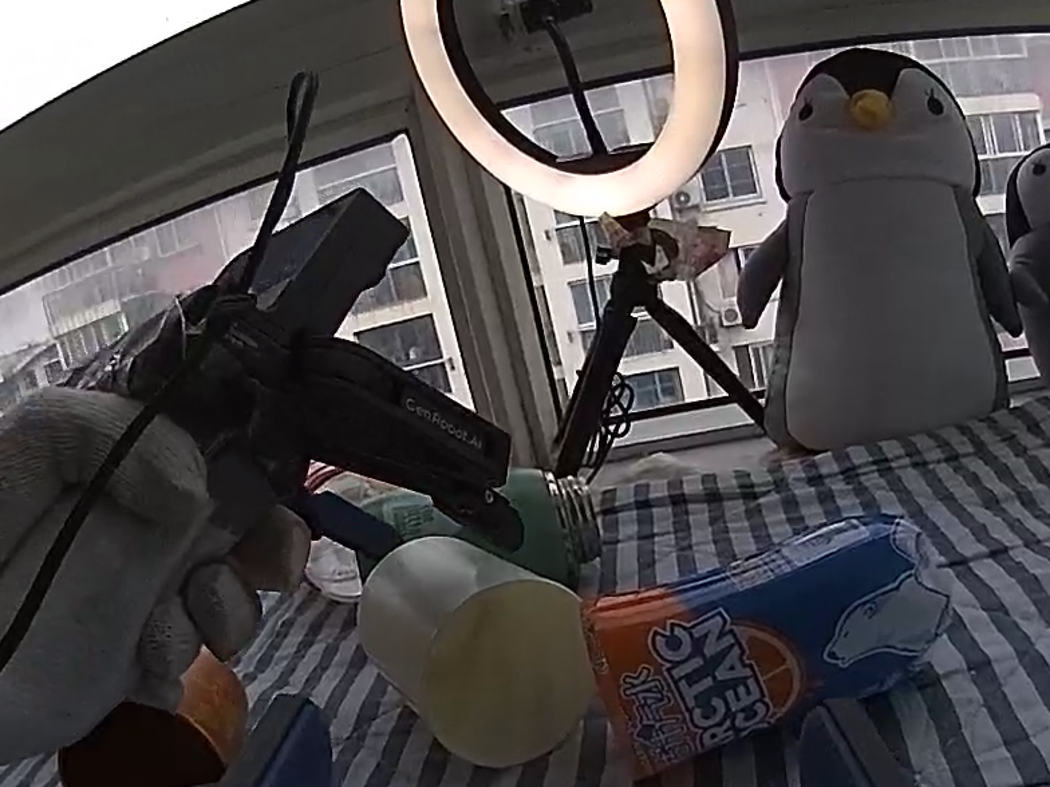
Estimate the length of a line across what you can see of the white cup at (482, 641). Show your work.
Real size ≈ 7.0 cm
Edges: (408, 702), (555, 582)
Size in the image = √((555 - 408)² + (702 - 582)²) = 190 px
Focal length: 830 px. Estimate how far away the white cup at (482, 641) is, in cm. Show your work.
Depth = focal length · real size / size in the image = 830 · 7.0 / 190 = 30.6 cm
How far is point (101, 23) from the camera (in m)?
0.621
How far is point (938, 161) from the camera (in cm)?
49.8
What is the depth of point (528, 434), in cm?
69.6
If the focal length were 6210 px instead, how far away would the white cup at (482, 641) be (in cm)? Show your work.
Depth = focal length · real size / size in the image = 6210 · 7.0 / 190 = 228.8 cm
